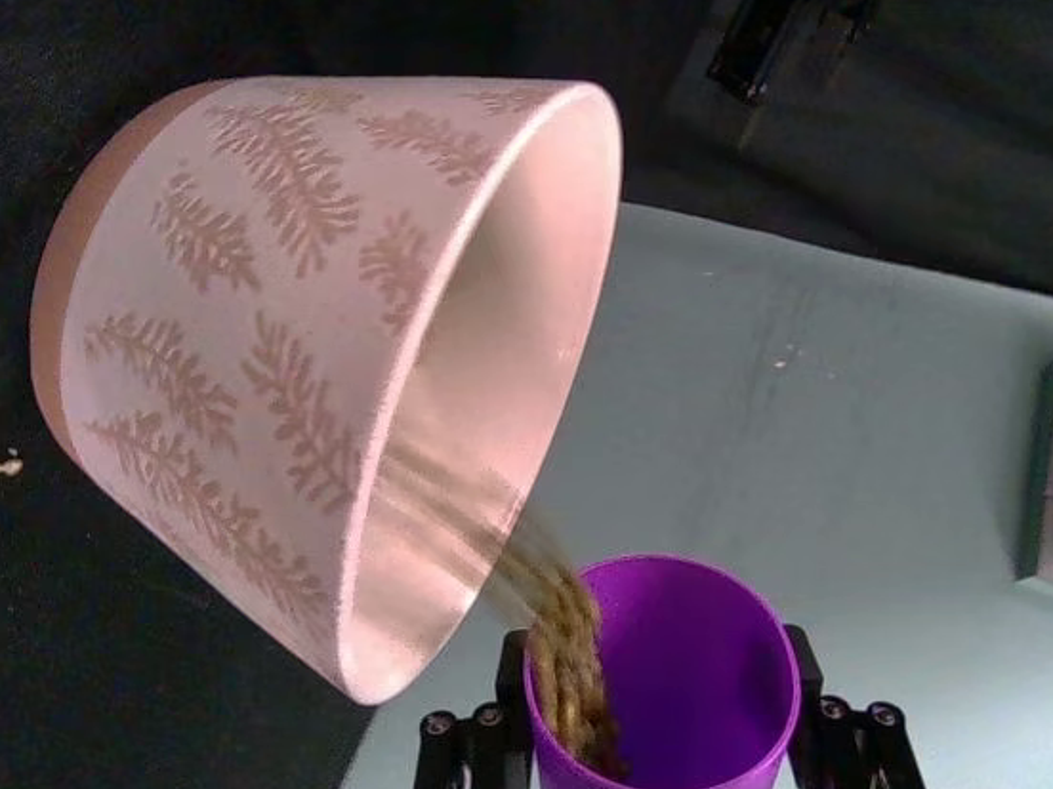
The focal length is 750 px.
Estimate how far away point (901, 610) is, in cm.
74.8
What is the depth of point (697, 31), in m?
0.667
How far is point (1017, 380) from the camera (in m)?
0.864
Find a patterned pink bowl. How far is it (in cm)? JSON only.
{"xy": [281, 361], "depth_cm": 10.8}
